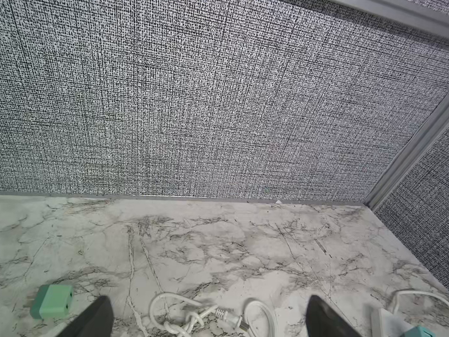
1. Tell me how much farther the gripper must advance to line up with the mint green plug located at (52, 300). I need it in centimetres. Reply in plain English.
About 15.0 centimeters, forward only.
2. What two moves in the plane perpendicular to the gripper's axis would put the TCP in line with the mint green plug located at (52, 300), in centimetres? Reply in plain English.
You'd move 22.8 centimeters to the left and 20.4 centimeters down.
